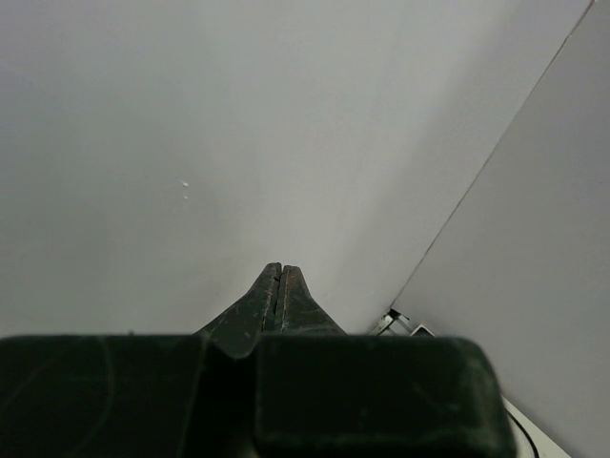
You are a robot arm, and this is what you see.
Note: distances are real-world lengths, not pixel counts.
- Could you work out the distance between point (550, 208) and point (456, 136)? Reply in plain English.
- I'd say 214 mm.
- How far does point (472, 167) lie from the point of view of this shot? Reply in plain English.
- 411 mm from the camera.
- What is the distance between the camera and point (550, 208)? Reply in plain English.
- Estimated at 421 mm.
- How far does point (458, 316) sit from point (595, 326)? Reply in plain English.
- roughly 183 mm
